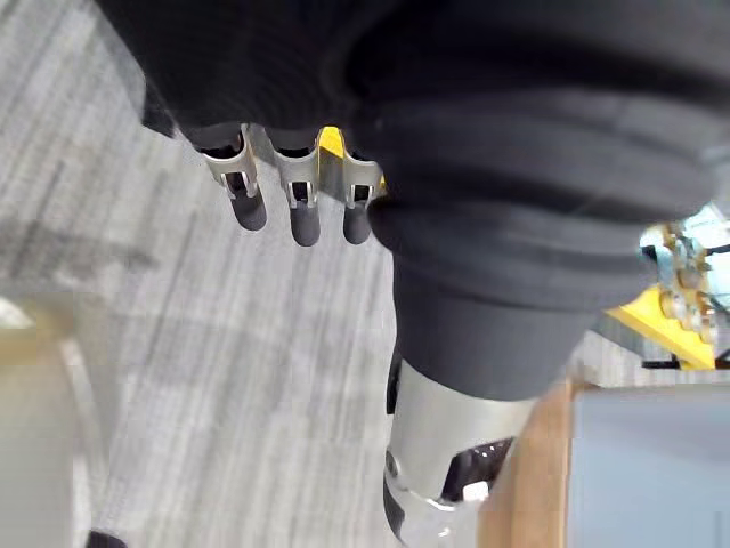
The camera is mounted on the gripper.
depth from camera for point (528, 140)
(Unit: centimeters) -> 5.4 cm
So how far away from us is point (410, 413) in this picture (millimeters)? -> 93 mm
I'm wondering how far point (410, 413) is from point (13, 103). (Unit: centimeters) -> 66.4 cm
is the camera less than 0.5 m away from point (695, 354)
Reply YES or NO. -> NO
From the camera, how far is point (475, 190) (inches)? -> 2.4 in
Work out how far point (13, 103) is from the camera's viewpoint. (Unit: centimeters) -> 45.0 cm
